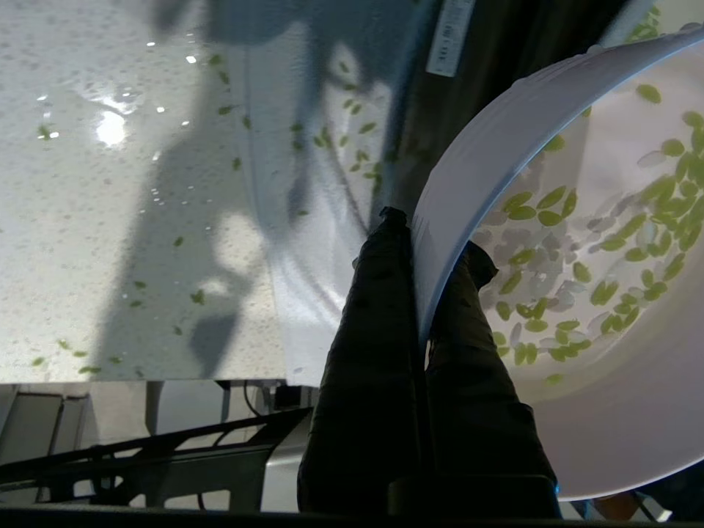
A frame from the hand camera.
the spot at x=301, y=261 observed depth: 38 cm
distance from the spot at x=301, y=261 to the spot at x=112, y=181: 14 cm
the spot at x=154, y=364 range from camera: 38 cm
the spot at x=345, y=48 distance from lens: 32 cm
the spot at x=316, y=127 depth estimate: 33 cm
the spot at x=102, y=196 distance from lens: 31 cm
